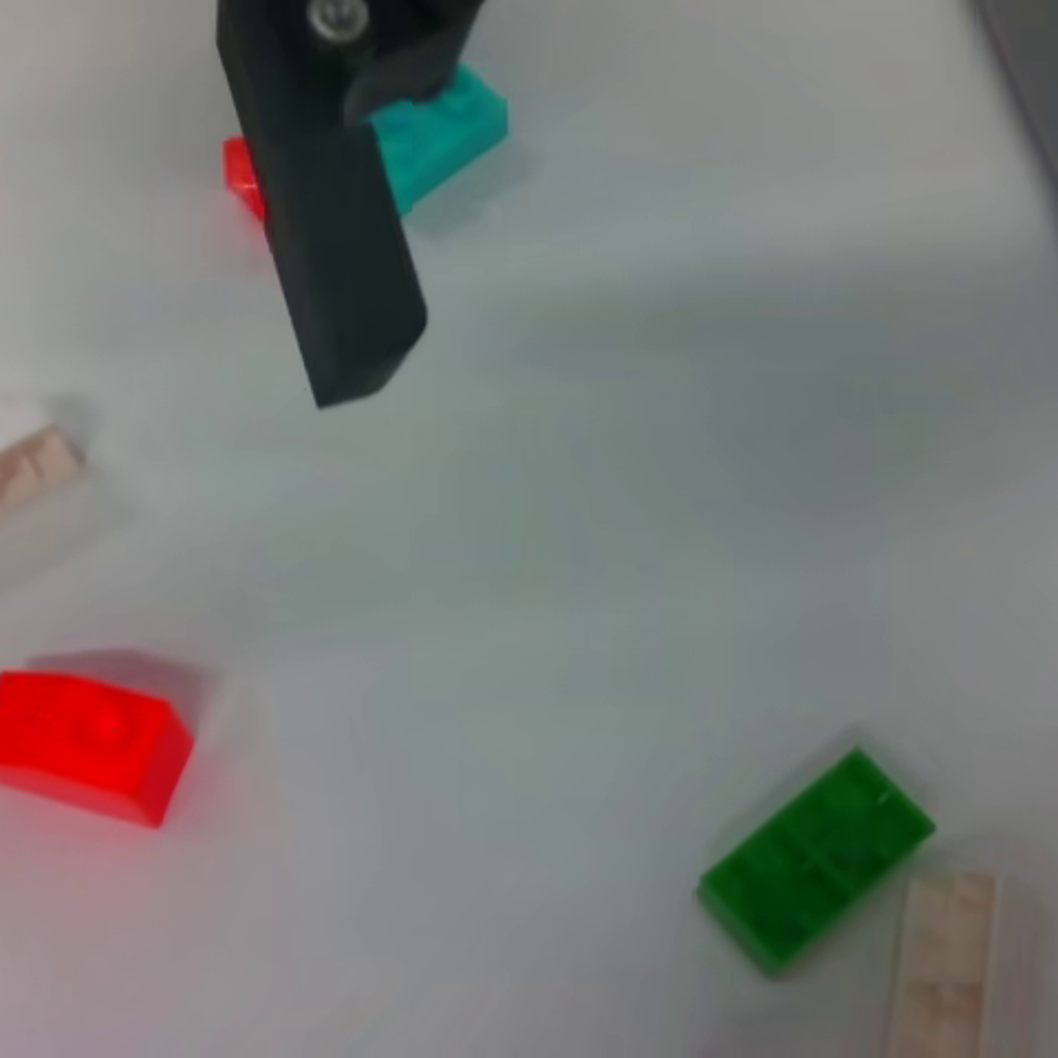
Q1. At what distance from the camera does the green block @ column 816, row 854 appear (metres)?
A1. 0.196 metres

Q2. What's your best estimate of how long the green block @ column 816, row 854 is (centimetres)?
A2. 3.3 centimetres

